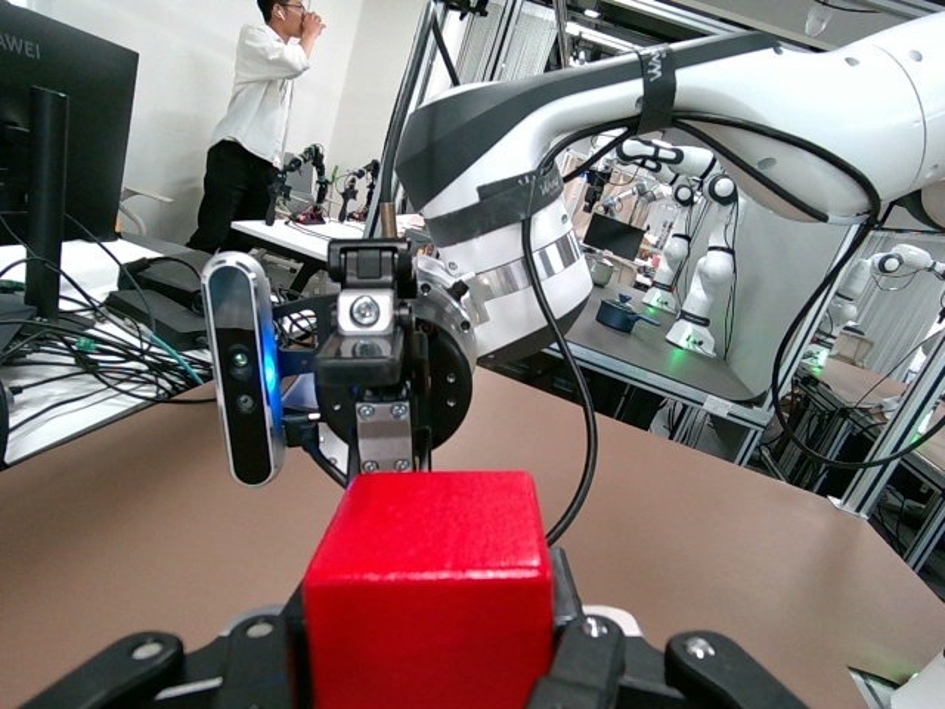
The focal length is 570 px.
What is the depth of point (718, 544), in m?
0.860
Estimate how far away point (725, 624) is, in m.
0.677
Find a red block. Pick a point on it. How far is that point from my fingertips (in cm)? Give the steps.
Where the fingertips would meet: pixel (441, 577), depth ≈ 16.4 cm
Red block: pixel (428, 590), depth ≈ 10.9 cm
Ahead = object depth - fingertip depth = 10.9 - 16.4 = -5.5 cm
Right of the fingertips ≈ 0.1 cm
Down from the fingertips ≈ -1.9 cm
Straight-line distance = √(ahead² + right² + down²) = √((-5.5)² + 0.1² + (-1.9)²) = 5.8 cm
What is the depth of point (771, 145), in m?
0.357
